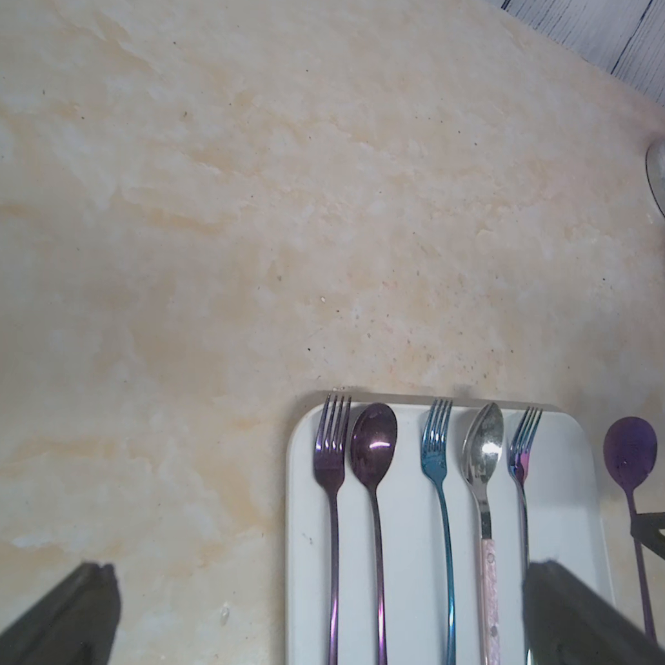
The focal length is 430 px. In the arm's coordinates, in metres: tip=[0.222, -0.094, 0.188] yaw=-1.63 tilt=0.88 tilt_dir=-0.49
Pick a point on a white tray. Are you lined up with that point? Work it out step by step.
White tray: pixel (564, 516)
Going straight down, the gripper lands at: (158, 498)
Error right in the picture ≈ 0.336 m
Error up in the picture ≈ -0.024 m
Picture right, in the arm's axes = (cos(yaw), sin(yaw)) = (cos(-1.63), sin(-1.63)) = (-0.059, -0.998)
Picture up, in the arm's axes = (-sin(yaw), cos(yaw)) = (0.998, -0.059)
Move = error right * picture right + error up * picture up = 0.336 * (-0.059, -0.998) + (-0.024) * (0.998, -0.059) = (-0.044, -0.334) m
Target = tip + move = (0.222, -0.094) + (-0.044, -0.334) = (0.178, -0.428) m
Distance to move = sqrt((-0.044)^2 + (-0.334)^2) = 0.337 m
Lined up (within 0.02 m)? 0.337 >= 0.02, so no
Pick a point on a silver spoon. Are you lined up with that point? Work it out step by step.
Silver spoon: pixel (482, 444)
Going straight down, the gripper lands at: (158, 498)
Error right in the picture ≈ 0.233 m
Error up in the picture ≈ 0.031 m
Picture right, in the arm's axes = (cos(yaw), sin(yaw)) = (cos(-1.63), sin(-1.63)) = (-0.059, -0.998)
Picture up, in the arm's axes = (-sin(yaw), cos(yaw)) = (0.998, -0.059)
Move = error right * picture right + error up * picture up = 0.233 * (-0.059, -0.998) + 0.031 * (0.998, -0.059) = (0.017, -0.234) m
Target = tip + move = (0.222, -0.094) + (0.017, -0.234) = (0.239, -0.328) m
Distance to move = sqrt(0.017^2 + (-0.234)^2) = 0.235 m
Lined up (within 0.02 m)? 0.235 >= 0.02, so no
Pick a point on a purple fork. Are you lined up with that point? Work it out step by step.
Purple fork: pixel (332, 427)
Going straight down, the gripper lands at: (158, 498)
Error right in the picture ≈ 0.104 m
Error up in the picture ≈ 0.038 m
Picture right, in the arm's axes = (cos(yaw), sin(yaw)) = (cos(-1.63), sin(-1.63)) = (-0.059, -0.998)
Picture up, in the arm's axes = (-sin(yaw), cos(yaw)) = (0.998, -0.059)
Move = error right * picture right + error up * picture up = 0.104 * (-0.059, -0.998) + 0.038 * (0.998, -0.059) = (0.032, -0.106) m
Target = tip + move = (0.222, -0.094) + (0.032, -0.106) = (0.254, -0.200) m
Distance to move = sqrt(0.032^2 + (-0.106)^2) = 0.111 m
Lined up (within 0.02 m)? 0.111 >= 0.02, so no
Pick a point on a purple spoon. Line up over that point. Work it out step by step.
Purple spoon: pixel (624, 468)
Going straight down, the gripper lands at: (158, 498)
Error right in the picture ≈ 0.350 m
Error up in the picture ≈ 0.013 m
Picture right, in the arm's axes = (cos(yaw), sin(yaw)) = (cos(-1.63), sin(-1.63)) = (-0.059, -0.998)
Picture up, in the arm's axes = (-sin(yaw), cos(yaw)) = (0.998, -0.059)
Move = error right * picture right + error up * picture up = 0.350 * (-0.059, -0.998) + 0.013 * (0.998, -0.059) = (-0.008, -0.350) m
Target = tip + move = (0.222, -0.094) + (-0.008, -0.350) = (0.214, -0.444) m
Distance to move = sqrt((-0.008)^2 + (-0.350)^2) = 0.350 m
Lined up before the move (within 0.02 m)? 0.350 >= 0.02, so no
